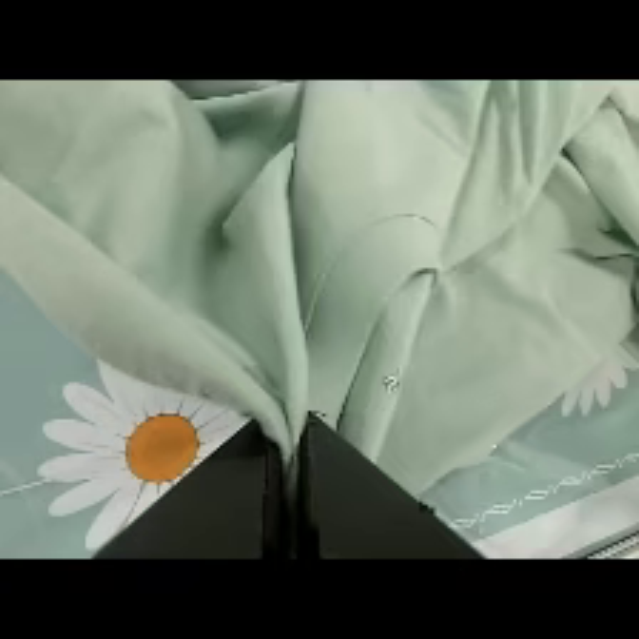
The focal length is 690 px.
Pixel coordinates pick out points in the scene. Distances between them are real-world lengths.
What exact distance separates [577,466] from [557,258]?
0.544ft

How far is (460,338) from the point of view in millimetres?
430

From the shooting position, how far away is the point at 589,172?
17.77 inches

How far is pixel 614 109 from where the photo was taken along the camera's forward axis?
0.450 m

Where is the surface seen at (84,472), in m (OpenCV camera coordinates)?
(-0.105, 0.070, 0.336)

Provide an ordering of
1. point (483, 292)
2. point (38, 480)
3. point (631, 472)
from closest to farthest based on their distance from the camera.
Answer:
point (38, 480) < point (483, 292) < point (631, 472)

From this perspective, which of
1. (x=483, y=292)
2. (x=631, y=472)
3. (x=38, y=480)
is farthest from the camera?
(x=631, y=472)

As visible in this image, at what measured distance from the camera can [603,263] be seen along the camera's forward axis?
1.566 feet

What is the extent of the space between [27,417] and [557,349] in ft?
1.130

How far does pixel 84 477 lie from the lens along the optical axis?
0.337m

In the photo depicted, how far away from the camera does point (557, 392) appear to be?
0.484 metres

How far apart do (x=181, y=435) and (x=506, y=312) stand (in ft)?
0.738

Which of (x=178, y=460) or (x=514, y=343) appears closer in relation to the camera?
(x=178, y=460)

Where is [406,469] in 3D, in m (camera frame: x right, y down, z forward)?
(0.069, 0.088, 0.433)

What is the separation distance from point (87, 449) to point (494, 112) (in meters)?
0.295

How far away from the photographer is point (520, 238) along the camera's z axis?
0.436 metres

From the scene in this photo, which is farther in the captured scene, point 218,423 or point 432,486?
point 432,486

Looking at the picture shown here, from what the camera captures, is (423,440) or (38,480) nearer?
(38,480)

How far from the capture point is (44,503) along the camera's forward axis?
1.083 feet

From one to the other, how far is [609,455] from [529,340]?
0.141 metres

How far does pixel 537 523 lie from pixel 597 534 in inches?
2.94

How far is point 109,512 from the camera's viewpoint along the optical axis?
347 mm

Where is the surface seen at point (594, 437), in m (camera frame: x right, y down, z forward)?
(0.224, 0.081, 0.516)
